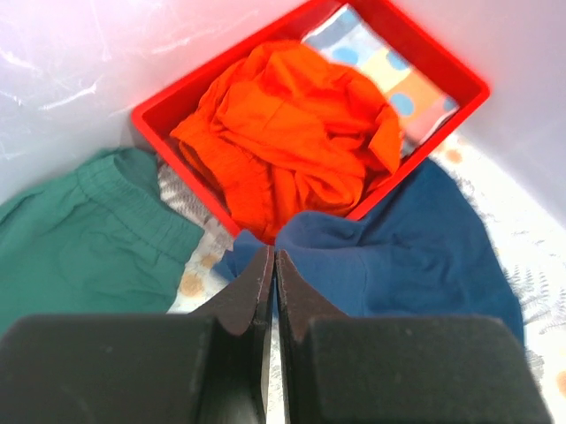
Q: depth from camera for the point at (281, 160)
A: About 43 centimetres
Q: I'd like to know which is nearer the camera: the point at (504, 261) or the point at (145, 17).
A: The point at (145, 17)
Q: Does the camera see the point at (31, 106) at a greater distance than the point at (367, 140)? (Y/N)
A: N
